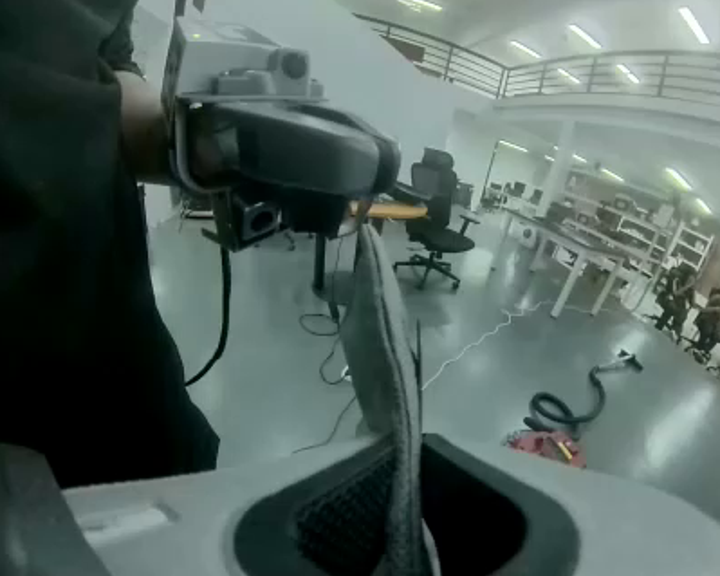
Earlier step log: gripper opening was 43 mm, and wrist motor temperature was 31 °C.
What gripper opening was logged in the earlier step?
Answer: The logged gripper opening was 43 mm.
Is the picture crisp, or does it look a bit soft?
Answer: A bit soft and hazy
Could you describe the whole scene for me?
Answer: A gripper device held near a person in dark clothing hangs above a pale surface with a dark opening, with a long grey piece of material running down into it. Behind is a large bright room with a shiny floor, a black office chair, tables, shelves and a railed upper level. A red object with a dark hose lies on the floor to the right.
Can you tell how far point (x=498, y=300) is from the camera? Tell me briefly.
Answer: About 7.5 feet from the camera.
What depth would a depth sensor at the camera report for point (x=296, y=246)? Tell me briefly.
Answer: Looks like 9.2 feet.
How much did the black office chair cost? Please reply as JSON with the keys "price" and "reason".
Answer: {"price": null, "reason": "The photo can't show what the chair cost."}
